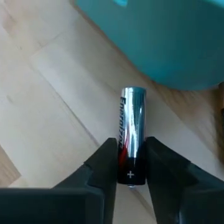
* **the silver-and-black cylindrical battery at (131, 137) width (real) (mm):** 11
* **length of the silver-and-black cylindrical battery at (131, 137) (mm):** 44
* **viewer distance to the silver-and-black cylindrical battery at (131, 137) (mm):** 90
